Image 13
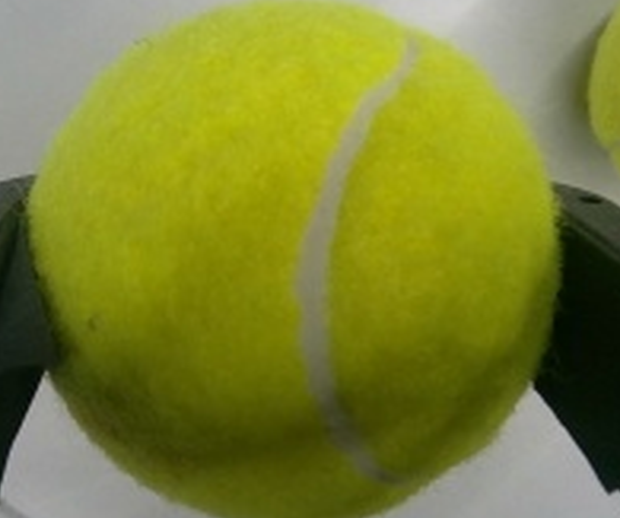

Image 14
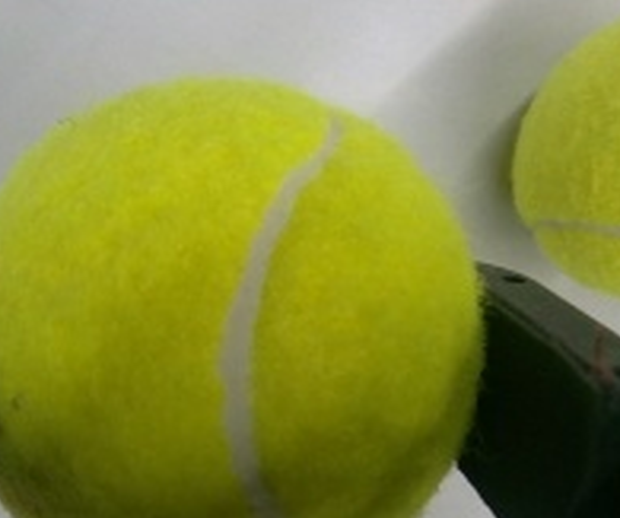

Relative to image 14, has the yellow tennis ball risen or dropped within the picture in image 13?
risen
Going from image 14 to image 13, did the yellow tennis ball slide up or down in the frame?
up
